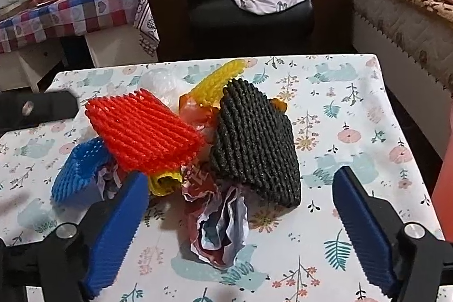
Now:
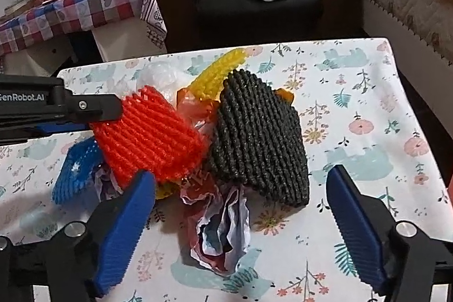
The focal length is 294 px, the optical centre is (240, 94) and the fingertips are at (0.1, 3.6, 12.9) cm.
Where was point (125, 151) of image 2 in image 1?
[131, 151]
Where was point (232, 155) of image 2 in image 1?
[232, 156]
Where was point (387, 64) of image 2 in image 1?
[375, 79]
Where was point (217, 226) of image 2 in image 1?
[216, 222]
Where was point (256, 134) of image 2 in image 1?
[254, 138]
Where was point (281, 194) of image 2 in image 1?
[277, 193]
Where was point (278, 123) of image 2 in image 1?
[273, 129]
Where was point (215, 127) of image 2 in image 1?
[216, 130]
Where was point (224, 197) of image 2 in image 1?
[224, 195]
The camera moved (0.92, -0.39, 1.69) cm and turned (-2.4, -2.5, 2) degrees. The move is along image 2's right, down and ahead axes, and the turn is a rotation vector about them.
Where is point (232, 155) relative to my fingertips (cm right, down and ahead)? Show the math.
Match in image 1: (232, 156)
Lens distortion: small
Without the rotation = (232, 156) rotated by (2.4, 2.5, -2) degrees = (247, 143)
Shift in x = 247 - 232 = 15 px
Pixels from centre = 247 - 240 = 7 px
Depth = (focal length * move right - pixels from centre * move ahead) / shift = (294 * 0.92 - 7 * 1.69) / 15 = (270.48 - 11.83) / 15 = 258.65 / 15 = 17.2 cm
Right of the camera = (x - centre x) * depth / focal length = (232 - 240) * 17.2 / 294 = -0.5 cm
Down from the camera = (y - centre y) * depth / focal length = (155 - 94) * 17.2 / 294 = 3.6 cm
From the fingertips = (right, down, depth) - fingertips = (-0.5, 3.6, 17.2) - (0.1, 3.6, 12.9) = (-0.6, 0.0, 4.3) cm
Is that point where the fingertips would close? no
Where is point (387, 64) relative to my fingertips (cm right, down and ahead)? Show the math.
Match in image 1: (375, 79)
Lens distortion: too large to triangulate
Depth: about 30.3 cm
Right of the camera: about 16.7 cm
Down from the camera: about -3.4 cm
From the fingertips = (right, down, depth) - fingertips = (16.7, -3.4, 30.3) - (0.1, 3.6, 12.9) = (16.6, -7.0, 17.4) cm
Is that point where the fingertips would close? no
